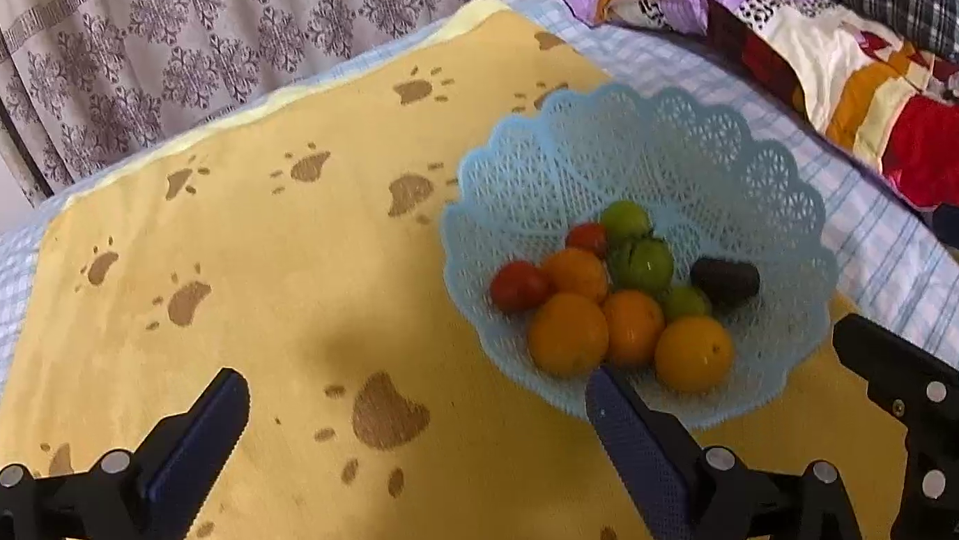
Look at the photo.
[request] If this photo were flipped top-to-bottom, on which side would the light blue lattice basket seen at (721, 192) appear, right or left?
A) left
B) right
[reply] B
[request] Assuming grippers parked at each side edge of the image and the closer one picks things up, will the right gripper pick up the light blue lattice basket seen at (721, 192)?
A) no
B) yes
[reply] B
